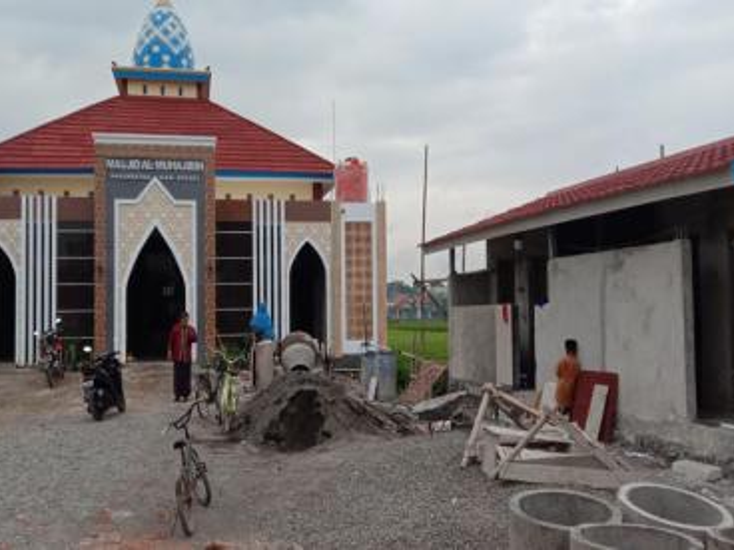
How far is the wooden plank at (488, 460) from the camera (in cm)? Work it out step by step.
Edges: (492, 438), (488, 477)
Real size ≈ 37.2 cm
Apparent size = √((492 - 488)² + (477 - 438)²) = 39 px
Focal length ≈ 780 px
Depth = focal length · real size / apparent size = 780 · 37.2 / 39 = 744.0 cm
